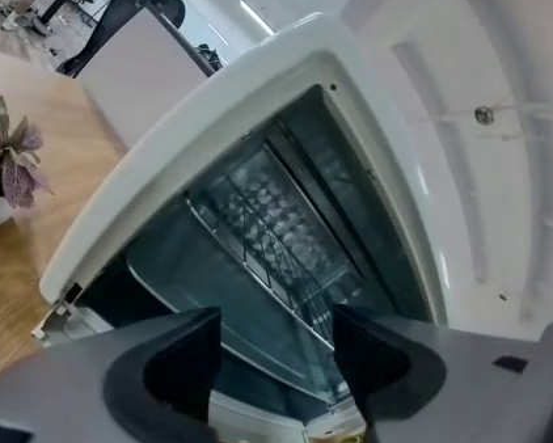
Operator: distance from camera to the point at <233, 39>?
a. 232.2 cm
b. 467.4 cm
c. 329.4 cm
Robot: c
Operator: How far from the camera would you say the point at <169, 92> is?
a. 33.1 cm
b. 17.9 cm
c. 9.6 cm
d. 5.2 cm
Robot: a
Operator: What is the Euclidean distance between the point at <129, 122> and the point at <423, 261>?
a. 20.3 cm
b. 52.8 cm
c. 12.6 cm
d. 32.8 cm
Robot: b
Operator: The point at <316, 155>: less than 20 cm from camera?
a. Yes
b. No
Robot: a
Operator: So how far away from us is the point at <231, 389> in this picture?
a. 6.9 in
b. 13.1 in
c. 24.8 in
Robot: a
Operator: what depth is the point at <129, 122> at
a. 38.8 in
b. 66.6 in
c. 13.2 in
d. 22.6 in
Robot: c
